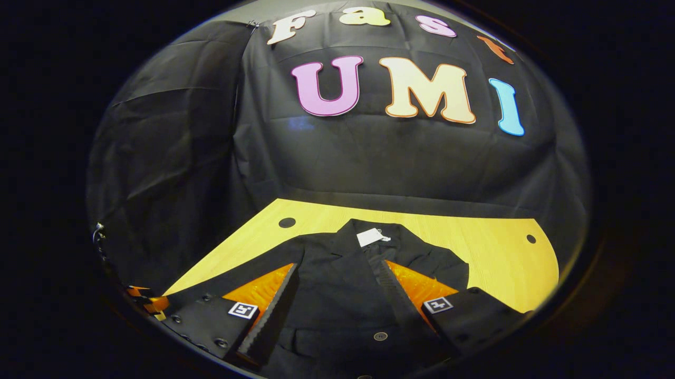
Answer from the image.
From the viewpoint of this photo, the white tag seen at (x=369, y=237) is 45 cm away.
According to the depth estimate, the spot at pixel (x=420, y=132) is 54 cm from the camera.
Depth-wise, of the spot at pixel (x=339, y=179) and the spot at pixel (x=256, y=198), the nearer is the spot at pixel (x=339, y=179).
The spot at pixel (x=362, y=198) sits 76 cm from the camera.
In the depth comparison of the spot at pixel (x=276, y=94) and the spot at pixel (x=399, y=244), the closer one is the spot at pixel (x=399, y=244).
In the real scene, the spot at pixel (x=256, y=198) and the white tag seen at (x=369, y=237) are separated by 76 cm, point to point.
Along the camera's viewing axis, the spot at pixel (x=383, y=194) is 72 cm out.
